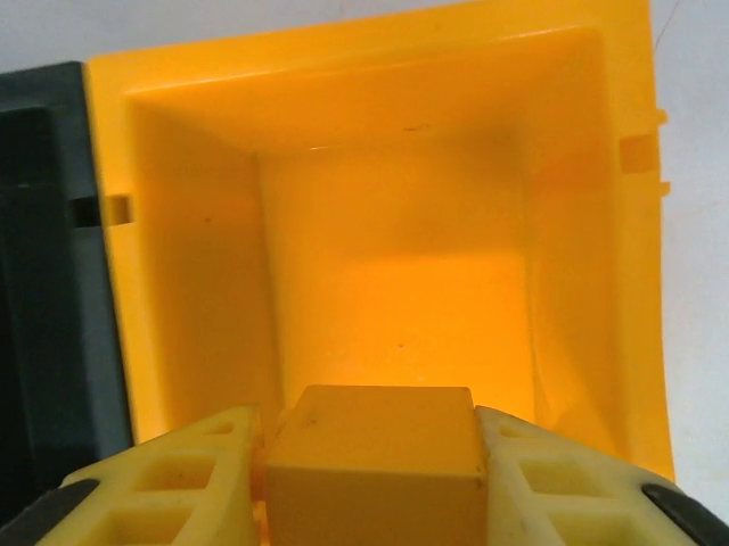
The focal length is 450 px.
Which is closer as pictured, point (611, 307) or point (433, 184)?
point (611, 307)

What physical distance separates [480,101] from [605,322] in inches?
2.66

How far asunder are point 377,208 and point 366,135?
28 mm

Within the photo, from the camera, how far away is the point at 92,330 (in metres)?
0.107

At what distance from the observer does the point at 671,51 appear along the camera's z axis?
154 mm

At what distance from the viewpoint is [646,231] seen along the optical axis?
0.294 ft

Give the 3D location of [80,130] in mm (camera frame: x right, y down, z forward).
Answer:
(-65, -33, 103)

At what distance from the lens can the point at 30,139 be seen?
0.375 ft

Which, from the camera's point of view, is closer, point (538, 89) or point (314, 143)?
point (538, 89)

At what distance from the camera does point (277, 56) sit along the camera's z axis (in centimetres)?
9.5

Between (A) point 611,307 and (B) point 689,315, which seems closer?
(A) point 611,307

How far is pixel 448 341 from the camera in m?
0.169

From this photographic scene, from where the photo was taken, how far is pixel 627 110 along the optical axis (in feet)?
0.288

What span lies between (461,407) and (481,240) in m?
0.091

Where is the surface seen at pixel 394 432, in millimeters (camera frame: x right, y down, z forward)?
(6, 28, 77)

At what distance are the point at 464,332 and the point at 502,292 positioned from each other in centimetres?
2.1

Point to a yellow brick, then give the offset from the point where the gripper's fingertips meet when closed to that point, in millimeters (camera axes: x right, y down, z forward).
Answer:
(370, 438), offset (0, -5, -18)

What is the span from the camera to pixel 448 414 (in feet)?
0.272
